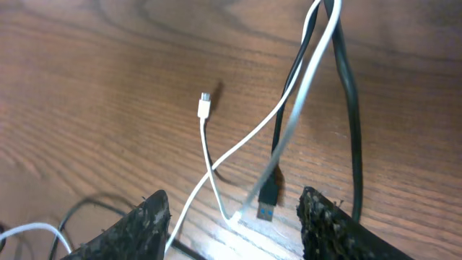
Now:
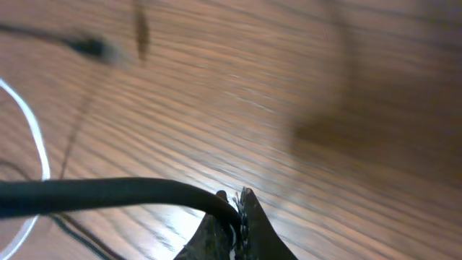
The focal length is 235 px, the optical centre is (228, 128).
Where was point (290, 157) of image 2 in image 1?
[399, 181]
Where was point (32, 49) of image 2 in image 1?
[146, 106]
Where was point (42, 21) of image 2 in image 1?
[153, 84]
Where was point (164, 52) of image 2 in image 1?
[269, 102]
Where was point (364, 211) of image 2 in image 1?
out of view
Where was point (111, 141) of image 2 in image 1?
[227, 178]
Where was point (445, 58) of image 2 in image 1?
out of view
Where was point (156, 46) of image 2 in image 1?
[261, 98]
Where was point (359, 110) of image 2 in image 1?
[457, 138]
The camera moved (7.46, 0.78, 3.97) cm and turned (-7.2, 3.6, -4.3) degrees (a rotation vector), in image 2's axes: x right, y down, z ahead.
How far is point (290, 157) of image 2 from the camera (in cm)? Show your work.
In image 1: (399, 181)
Lens distortion: small
Corrected for the turn = (399, 181) rotated by (7.2, -3.6, 4.3) degrees = (371, 160)
Shift in x = 371 − 290 = 81 px
Pixels from centre = 371 − 228 = 143 px
Depth = (focal length × move right − pixels from centre × move ahead) ÷ shift = (235 × 7.46 − 143 × 3.97) ÷ 81 = (1753.1 − 567.71) ÷ 81 = 1185.39 ÷ 81 = 14.6 cm
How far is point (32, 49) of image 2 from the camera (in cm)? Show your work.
In image 1: (146, 106)
Lens distortion: small
Corrected for the turn = (146, 106) rotated by (7.2, -3.6, 4.3) degrees = (130, 68)
Shift in x = 130 − 32 = 98 px
Pixels from centre = 130 − 228 = -98 px
Depth = (focal length × move right − pixels from centre × move ahead) ÷ shift = (235 × 7.46 − (-98) × 3.97) ÷ 98 = (1753.1 − (-389.06)) ÷ 98 = 2142.16 ÷ 98 = 21.9 cm
